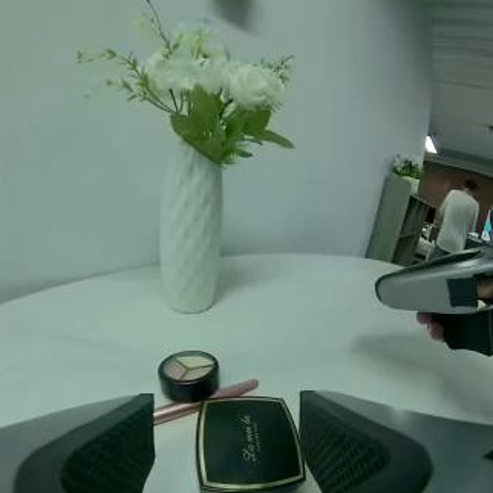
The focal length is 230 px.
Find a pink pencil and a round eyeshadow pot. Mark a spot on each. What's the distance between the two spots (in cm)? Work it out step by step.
Pink pencil: pixel (244, 388), depth ≈ 18.4 cm
Round eyeshadow pot: pixel (189, 374), depth ≈ 16.9 cm
Gap in the image plane ≈ 4.7 cm
Depth gap = 18.4 - 16.9 = 1.5 cm
Total distance = √(gap in the image plane² + depth gap²) = √(4.7² + 1.5²) = 4.9 cm
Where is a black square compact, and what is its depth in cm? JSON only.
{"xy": [250, 444], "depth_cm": 12.7}
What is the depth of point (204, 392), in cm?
16.7
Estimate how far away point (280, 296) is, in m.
0.343
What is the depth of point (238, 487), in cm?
10.3
